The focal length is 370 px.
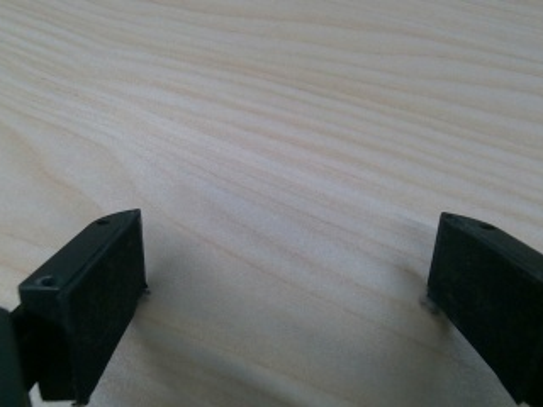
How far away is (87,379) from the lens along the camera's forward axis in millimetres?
61

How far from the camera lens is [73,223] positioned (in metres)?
0.108

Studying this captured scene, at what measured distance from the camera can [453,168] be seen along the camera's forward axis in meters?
0.125

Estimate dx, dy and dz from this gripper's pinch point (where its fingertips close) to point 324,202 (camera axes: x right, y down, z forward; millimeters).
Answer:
(14, -7, 3)

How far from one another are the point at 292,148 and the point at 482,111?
0.239 feet

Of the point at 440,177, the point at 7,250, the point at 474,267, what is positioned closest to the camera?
the point at 474,267

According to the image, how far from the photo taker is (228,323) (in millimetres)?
96

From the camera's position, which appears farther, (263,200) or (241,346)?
(263,200)

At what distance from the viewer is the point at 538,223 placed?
0.116 metres

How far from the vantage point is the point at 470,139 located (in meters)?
0.132

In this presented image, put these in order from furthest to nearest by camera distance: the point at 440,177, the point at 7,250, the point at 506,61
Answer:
the point at 506,61 > the point at 440,177 > the point at 7,250

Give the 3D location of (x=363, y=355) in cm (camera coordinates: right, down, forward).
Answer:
(2.3, 3.8, 9.4)

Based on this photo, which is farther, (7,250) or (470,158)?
(470,158)

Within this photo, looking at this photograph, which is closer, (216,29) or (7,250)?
(7,250)

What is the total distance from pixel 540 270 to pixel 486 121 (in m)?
0.087

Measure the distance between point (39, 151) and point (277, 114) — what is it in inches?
3.26

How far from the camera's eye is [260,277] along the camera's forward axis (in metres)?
0.103

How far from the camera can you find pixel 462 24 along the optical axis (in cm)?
16.4

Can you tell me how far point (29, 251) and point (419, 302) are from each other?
11.1cm

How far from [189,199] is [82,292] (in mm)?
58

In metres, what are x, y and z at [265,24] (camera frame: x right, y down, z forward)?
(-0.003, -0.077, 0.158)

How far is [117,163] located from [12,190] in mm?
33

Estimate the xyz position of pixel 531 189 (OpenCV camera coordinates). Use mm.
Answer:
(83, -5, 123)

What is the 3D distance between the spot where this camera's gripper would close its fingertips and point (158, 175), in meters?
0.042

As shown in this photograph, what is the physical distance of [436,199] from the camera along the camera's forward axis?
11.9 cm

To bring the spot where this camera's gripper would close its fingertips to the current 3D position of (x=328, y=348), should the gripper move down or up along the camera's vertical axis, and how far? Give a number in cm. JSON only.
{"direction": "down", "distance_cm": 3.0}

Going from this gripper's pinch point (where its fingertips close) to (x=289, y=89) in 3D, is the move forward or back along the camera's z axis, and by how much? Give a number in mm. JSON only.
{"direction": "forward", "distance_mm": 27}
